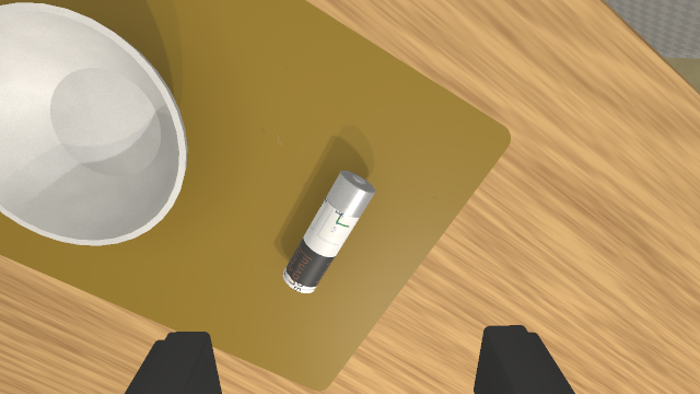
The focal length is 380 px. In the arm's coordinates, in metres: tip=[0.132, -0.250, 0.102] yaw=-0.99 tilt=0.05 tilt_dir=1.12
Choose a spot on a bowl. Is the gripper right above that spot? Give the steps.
Bowl: pixel (83, 129)
Spot straight below the gripper: (351, 205)
Offset right in the picture ~ -0.138 m
Offset up in the picture ~ 0.036 m
Picture right, in the arm's axes = (cos(yaw), sin(yaw)) = (cos(-0.99), sin(-0.99)) = (0.549, -0.836)
Picture up, in the arm's axes = (-sin(yaw), cos(yaw)) = (0.836, 0.549)
Move = offset right * picture right + offset up * picture up = -0.138 * (0.549, -0.836) + 0.036 * (0.836, 0.549) = (-0.046, 0.135) m
Target = tip + move = (0.132, -0.250) + (-0.046, 0.135) = (0.086, -0.115) m
Length of the move = sqrt((-0.046)**2 + 0.135**2) = 0.143 m
Lined up (within 0.02 m)? 0.143 >= 0.02, so no
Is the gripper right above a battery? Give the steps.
Battery: pixel (328, 231)
Spot straight below the gripper: (351, 205)
Offset right in the picture ~ -0.012 m
Offset up in the picture ~ -0.015 m
Picture right, in the arm's axes = (cos(yaw), sin(yaw)) = (cos(-0.99), sin(-0.99)) = (0.549, -0.836)
Picture up, in the arm's axes = (-sin(yaw), cos(yaw)) = (0.836, 0.549)
Move = offset right * picture right + offset up * picture up = -0.012 * (0.549, -0.836) + (-0.015) * (0.836, 0.549) = (-0.019, 0.002) m
Target = tip + move = (0.132, -0.250) + (-0.019, 0.002) = (0.113, -0.248) m
Length of the move = sqrt((-0.019)**2 + 0.002**2) = 0.019 m
Lined up (within 0.02 m)? 0.019 < 0.02, so yes
